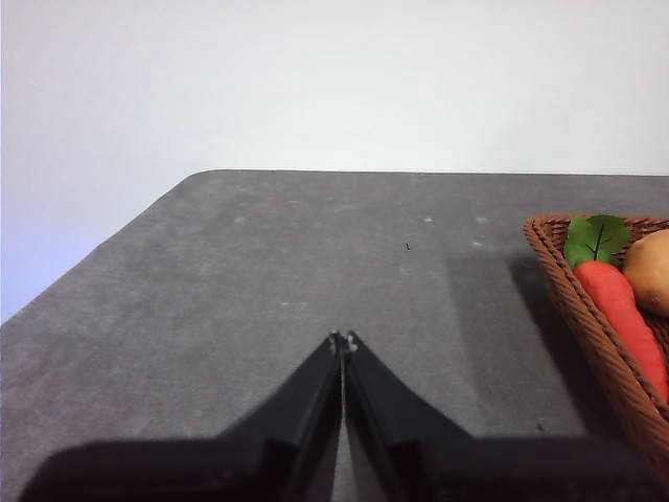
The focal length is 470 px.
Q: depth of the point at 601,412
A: About 30.1 cm.
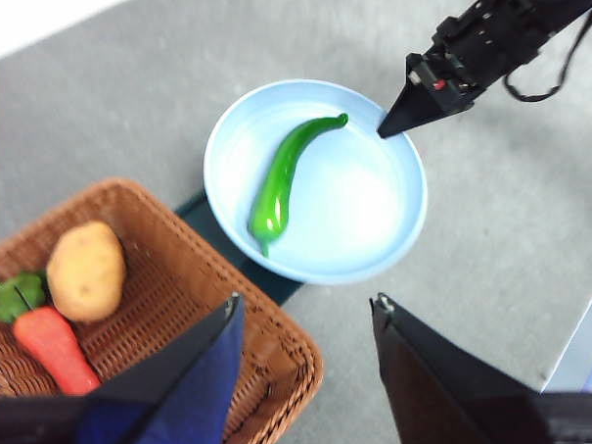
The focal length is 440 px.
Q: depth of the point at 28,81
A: About 61.2 cm.
